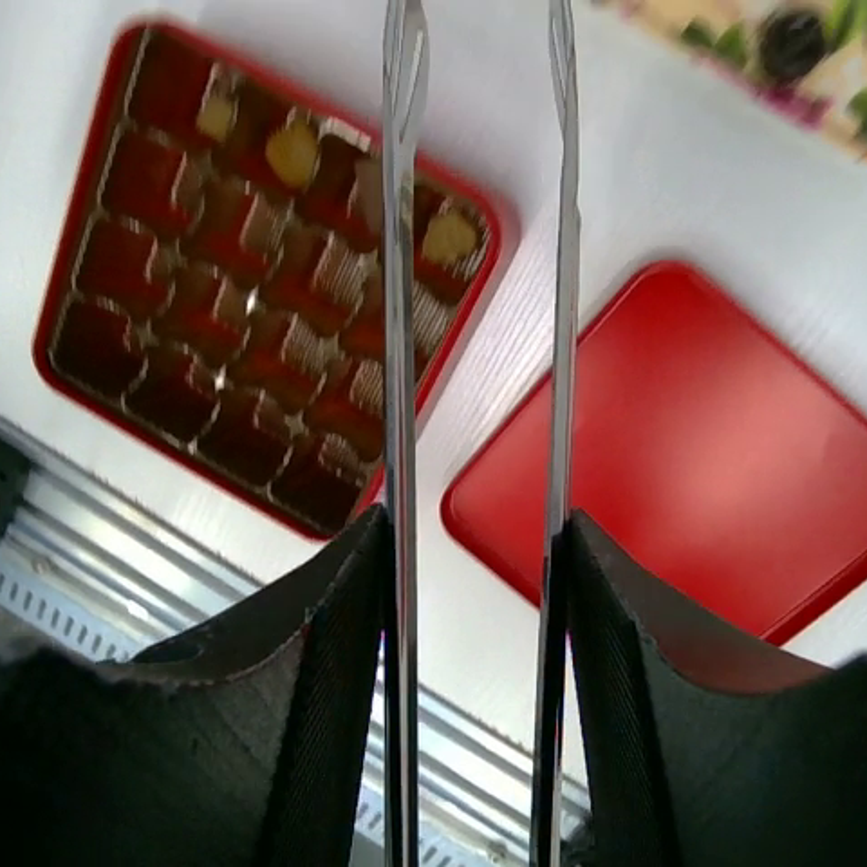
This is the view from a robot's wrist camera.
As the picture shows it, must the red box @ (210,316) be moved right or left so that it lines up with the unmoving gripper?
Right.
Say the robot moves its gripper 8 cm forward in the direction it's pointing. Would the fingertips end up short of where they'd be level with the red box @ (210,316)?
Yes.
